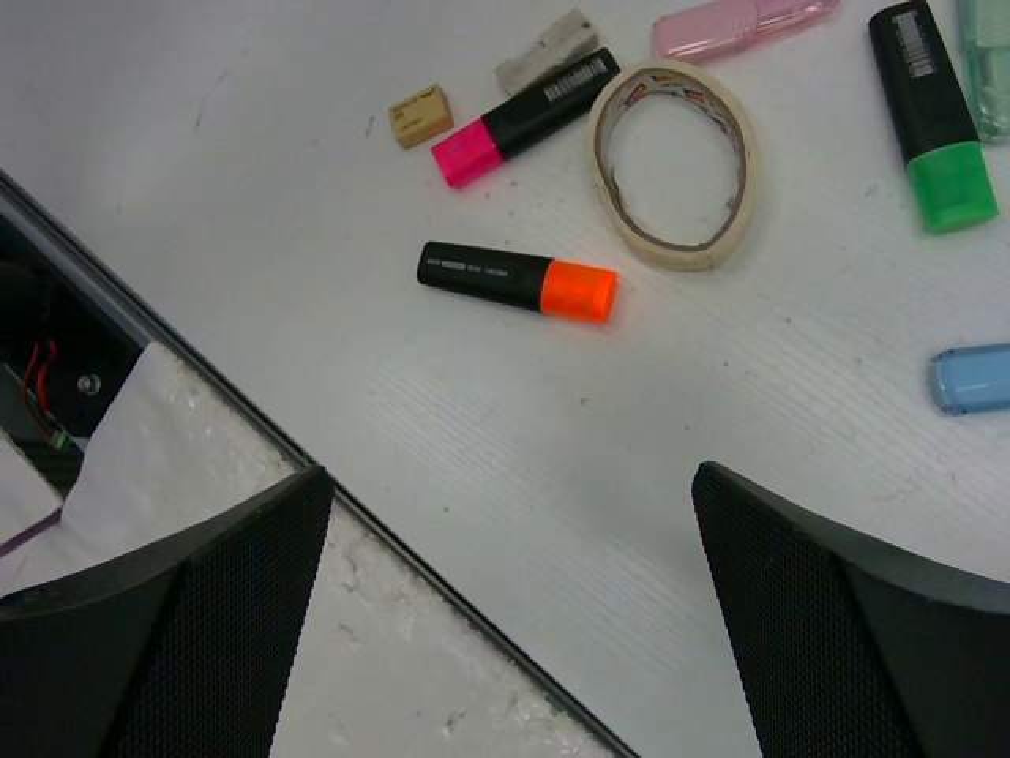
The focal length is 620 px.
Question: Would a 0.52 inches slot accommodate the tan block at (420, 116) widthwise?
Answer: nope

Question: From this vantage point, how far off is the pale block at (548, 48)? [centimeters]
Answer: 32.2 centimeters or so.

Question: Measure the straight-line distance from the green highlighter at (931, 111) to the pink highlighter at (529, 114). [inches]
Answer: approx 7.1 inches

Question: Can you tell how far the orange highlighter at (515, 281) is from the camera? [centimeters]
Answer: The depth is 30.7 centimeters.

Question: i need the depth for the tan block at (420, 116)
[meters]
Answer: It's about 0.340 meters away.

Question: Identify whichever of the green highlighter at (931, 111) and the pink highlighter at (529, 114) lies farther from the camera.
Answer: It would be the pink highlighter.

